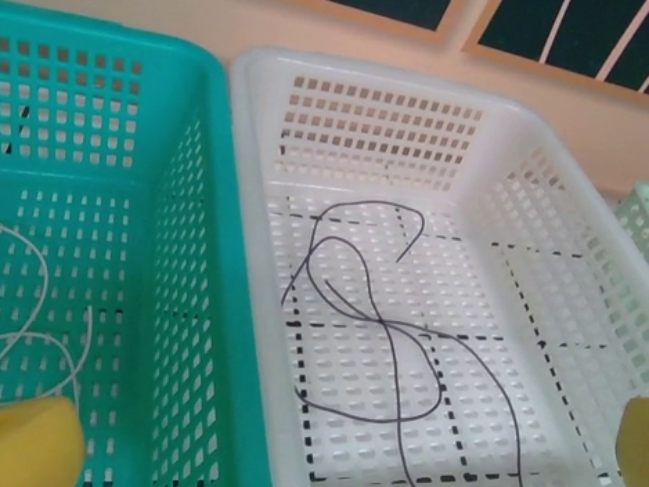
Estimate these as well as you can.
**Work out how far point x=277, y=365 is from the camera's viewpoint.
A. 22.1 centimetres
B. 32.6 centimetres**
A

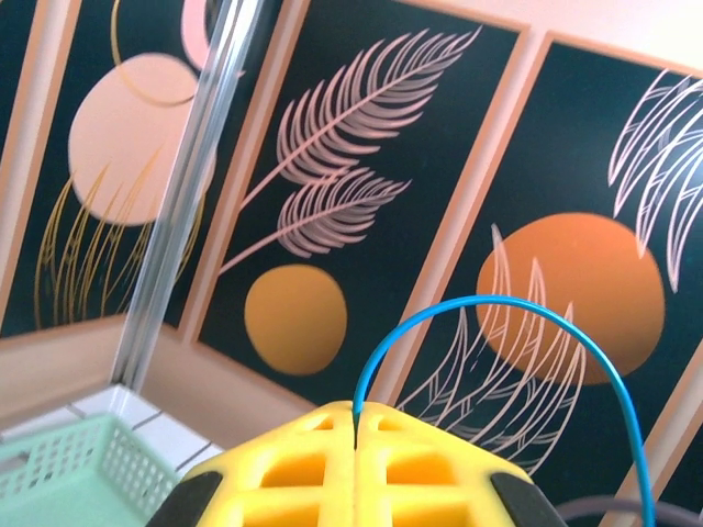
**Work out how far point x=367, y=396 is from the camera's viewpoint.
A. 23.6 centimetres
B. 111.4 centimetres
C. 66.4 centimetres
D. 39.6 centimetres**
C

